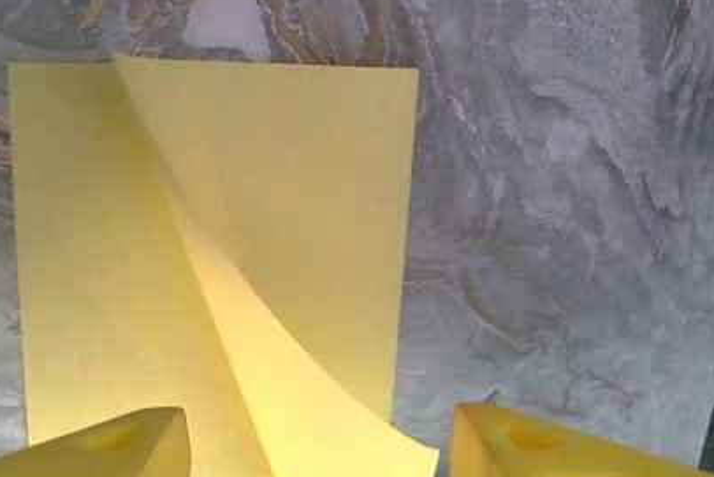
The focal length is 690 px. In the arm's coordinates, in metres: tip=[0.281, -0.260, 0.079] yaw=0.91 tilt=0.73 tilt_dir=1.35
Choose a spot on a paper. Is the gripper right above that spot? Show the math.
Paper: at (231, 236)
Where the gripper would land: (125, 317)
Error right in the image ≈ 0.025 m
Error up in the image ≈ 0.013 m
Image right, in the arm's axes = (cos(yaw), sin(yaw)) = (cos(0.91), sin(0.91)) = (0.614, 0.790)
Image up, in the arm's axes = (-sin(yaw), cos(yaw)) = (-0.790, 0.614)
Move = error right · image right + error up · image up = 0.025 · (0.614, 0.790) + 0.013 · (-0.790, 0.614) = (0.005, 0.028) m
New position = tip + move = (0.281, -0.260) + (0.005, 0.028) = (0.286, -0.232) m
Length of the move = √(0.005² + 0.028²) = 0.028 m
Lined up (within 0.02 m)? 0.028 ≥ 0.02, so no
